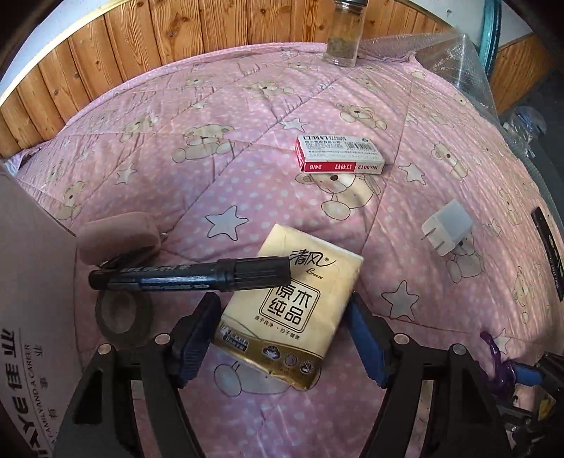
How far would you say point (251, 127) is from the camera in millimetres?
193

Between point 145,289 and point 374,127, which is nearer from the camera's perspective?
point 145,289

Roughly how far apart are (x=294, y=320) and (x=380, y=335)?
40 millimetres

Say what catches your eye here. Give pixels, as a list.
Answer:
- cardboard box (32,317)

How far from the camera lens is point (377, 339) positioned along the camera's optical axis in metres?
0.074

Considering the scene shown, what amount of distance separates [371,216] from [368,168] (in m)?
0.042

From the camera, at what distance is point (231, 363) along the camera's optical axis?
0.104 meters

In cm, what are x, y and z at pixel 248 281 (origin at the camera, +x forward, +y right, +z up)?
(9.5, -1.5, -1.9)

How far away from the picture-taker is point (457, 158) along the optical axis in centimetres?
19.6

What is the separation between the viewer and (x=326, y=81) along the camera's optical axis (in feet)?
0.844

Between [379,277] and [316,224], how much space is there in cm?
5.5

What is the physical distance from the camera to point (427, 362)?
59 millimetres

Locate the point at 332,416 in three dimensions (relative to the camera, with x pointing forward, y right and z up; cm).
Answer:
(9.0, 2.9, -10.1)

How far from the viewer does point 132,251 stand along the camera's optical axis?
0.384 ft

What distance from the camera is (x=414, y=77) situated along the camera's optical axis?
0.345 meters

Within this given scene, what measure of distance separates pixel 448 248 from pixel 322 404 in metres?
0.138

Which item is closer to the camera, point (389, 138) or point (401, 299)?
point (401, 299)

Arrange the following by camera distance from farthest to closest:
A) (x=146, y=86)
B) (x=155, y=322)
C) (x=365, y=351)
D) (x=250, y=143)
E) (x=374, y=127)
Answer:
(x=146, y=86), (x=374, y=127), (x=250, y=143), (x=155, y=322), (x=365, y=351)
